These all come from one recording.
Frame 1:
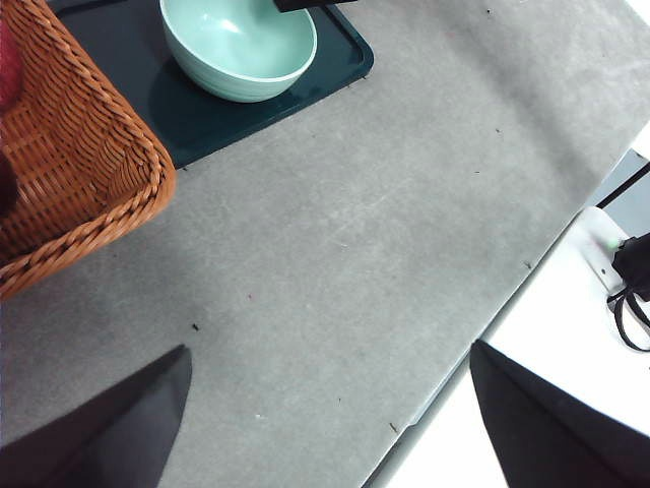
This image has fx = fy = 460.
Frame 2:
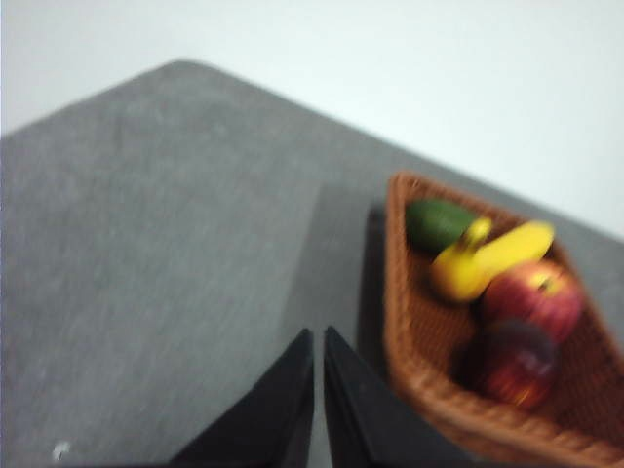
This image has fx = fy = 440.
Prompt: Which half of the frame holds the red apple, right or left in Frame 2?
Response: right

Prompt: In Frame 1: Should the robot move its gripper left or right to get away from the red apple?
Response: right

